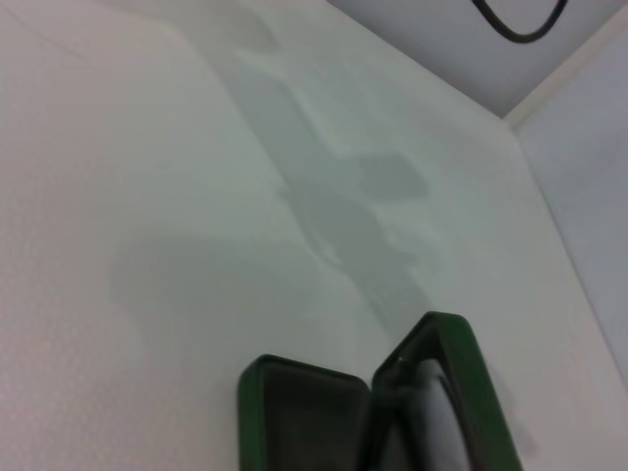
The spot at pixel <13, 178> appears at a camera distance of 9.6 inches.
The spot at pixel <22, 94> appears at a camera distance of 10.8 inches.
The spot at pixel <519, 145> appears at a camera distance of 25.4 inches.
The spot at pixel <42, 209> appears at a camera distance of 9.6 inches.
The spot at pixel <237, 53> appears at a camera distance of 16.2 inches.
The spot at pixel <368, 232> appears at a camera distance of 14.9 inches.
